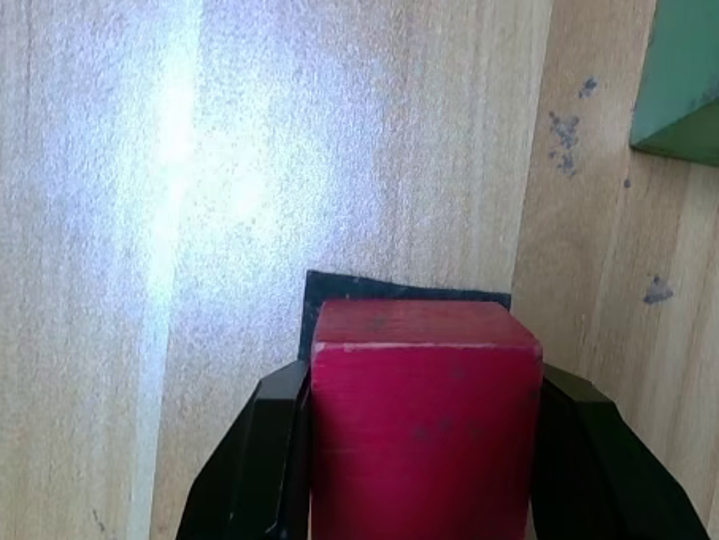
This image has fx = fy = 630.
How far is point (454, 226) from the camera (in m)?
0.133
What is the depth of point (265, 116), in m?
0.131
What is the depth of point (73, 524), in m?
0.141
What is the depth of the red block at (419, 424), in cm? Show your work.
Actual size ≈ 3.7 cm
Edges: (312, 423), (536, 426)
Size in pixels = √((536 - 312)² + (426 - 423)²) = 224 px
Distance from the camera = focal length × actual size / size in pixels = 630 × 3.7 / 224 = 10.4 cm
